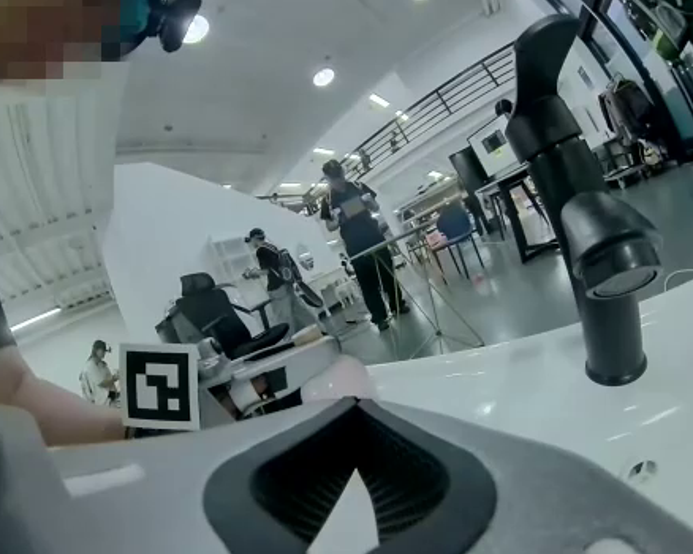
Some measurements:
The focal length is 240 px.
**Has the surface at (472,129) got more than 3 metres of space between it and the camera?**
Yes.

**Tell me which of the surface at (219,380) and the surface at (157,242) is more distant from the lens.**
I think the surface at (157,242).

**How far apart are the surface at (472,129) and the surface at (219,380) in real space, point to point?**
roughly 5.67 metres

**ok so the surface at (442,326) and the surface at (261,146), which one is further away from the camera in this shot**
Probably the surface at (261,146).

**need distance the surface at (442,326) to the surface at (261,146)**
Roughly 7.15 metres in a straight line.

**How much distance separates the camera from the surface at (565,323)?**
About 0.79 metres.

